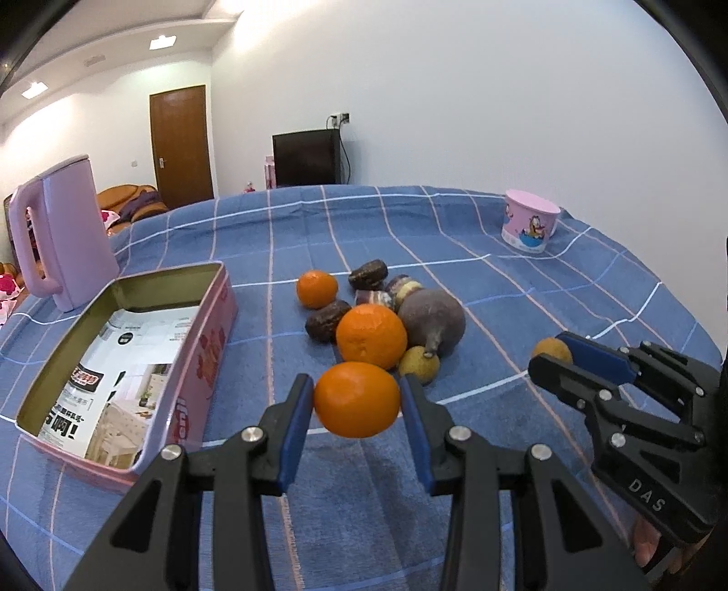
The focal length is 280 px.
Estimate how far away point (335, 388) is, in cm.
11.1
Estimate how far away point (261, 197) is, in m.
0.401
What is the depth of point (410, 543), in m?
0.094
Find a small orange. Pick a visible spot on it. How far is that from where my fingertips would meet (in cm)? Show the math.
Where the fingertips would meet: pixel (355, 383), depth ~ 13.1 cm
Small orange: pixel (317, 288), depth ~ 24.0 cm
Ahead = object depth - fingertip depth = 24.0 - 13.1 = 10.9 cm
Right of the fingertips ~ -3.3 cm
Down from the fingertips ~ -5.4 cm
Total distance = sqrt(ahead**2 + right**2 + down**2) = sqrt(10.9**2 + (-3.3)**2 + (-5.4)**2) = 12.6 cm
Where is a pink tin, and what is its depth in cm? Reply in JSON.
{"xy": [529, 222], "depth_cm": 36.0}
